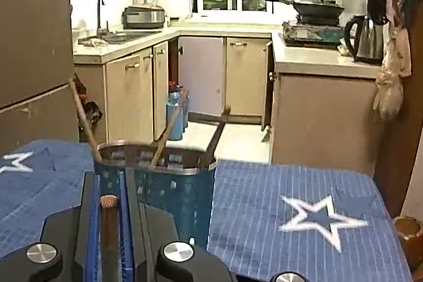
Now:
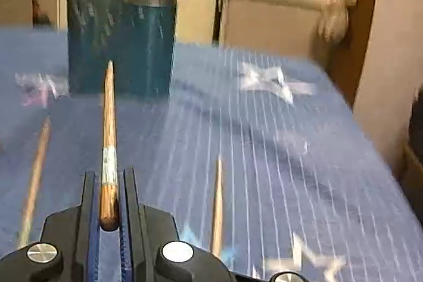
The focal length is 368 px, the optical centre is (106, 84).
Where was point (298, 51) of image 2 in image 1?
[352, 126]
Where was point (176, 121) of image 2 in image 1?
out of view
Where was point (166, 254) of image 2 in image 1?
on the gripper
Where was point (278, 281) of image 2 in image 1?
on the gripper
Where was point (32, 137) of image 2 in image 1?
out of view
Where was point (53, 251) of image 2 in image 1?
on the gripper
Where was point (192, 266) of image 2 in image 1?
on the gripper
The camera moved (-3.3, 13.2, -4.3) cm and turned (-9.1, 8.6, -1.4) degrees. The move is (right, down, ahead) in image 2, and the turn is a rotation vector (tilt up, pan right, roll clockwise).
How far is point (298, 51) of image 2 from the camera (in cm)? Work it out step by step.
Match in image 1: (352, 126)
Lens distortion: too large to triangulate
Depth ≈ 149.8 cm
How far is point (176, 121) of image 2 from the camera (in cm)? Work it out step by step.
Match in image 1: out of view, so can't triangulate
Depth ≈ 44.4 cm
